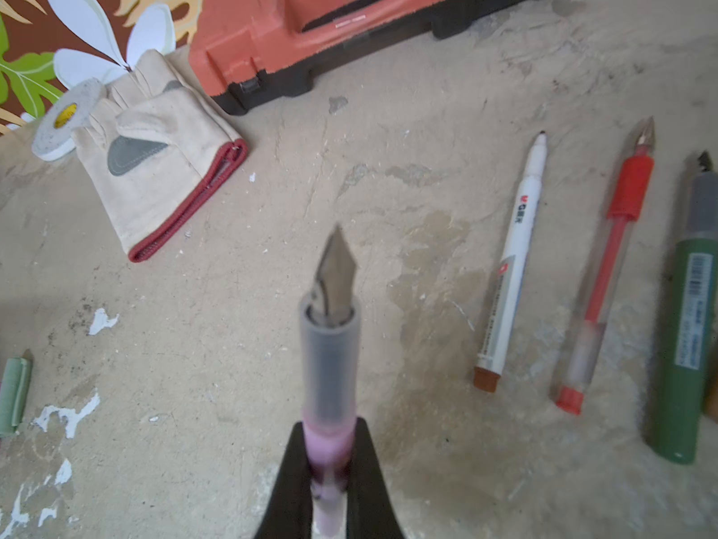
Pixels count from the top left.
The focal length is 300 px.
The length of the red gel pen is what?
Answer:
~13.9 centimetres.
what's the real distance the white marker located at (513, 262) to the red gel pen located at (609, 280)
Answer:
~3.7 centimetres.
